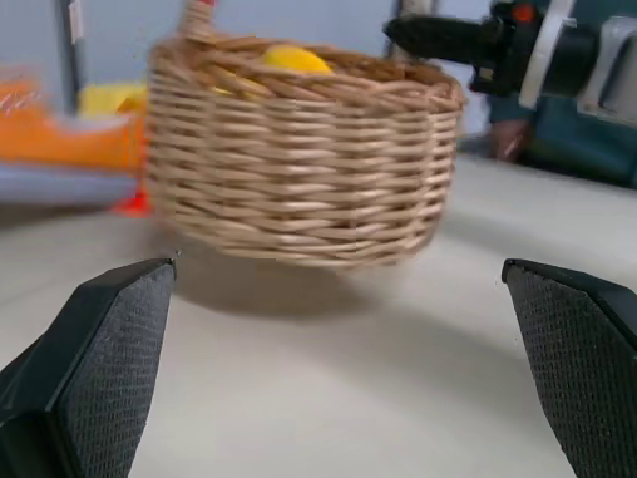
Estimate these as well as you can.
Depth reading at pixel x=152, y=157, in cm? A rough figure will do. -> 28 centimeters
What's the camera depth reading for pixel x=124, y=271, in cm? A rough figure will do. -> 9 centimeters
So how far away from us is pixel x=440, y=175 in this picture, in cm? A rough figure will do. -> 29 centimeters
